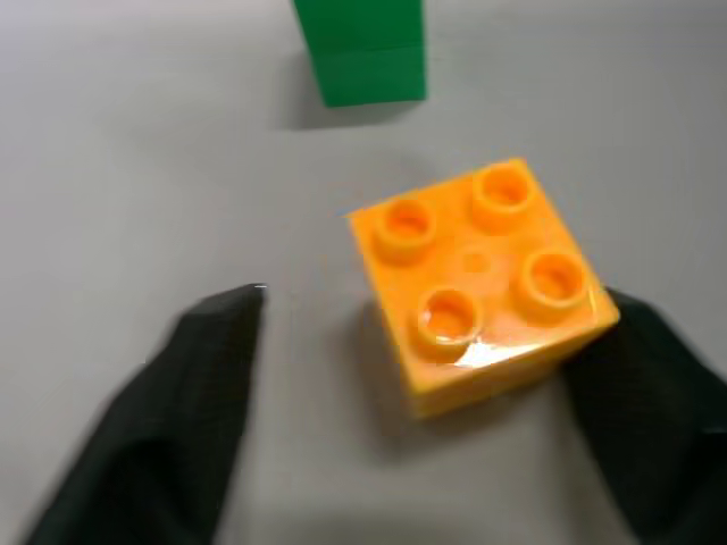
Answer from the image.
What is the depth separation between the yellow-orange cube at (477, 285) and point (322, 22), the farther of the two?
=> 2.9 cm
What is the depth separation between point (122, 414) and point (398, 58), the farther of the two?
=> 5.7 cm
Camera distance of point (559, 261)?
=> 7.7 cm
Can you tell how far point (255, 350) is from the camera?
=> 9.2 cm
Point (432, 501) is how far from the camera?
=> 9.0 cm
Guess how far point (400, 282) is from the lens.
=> 8.0 cm
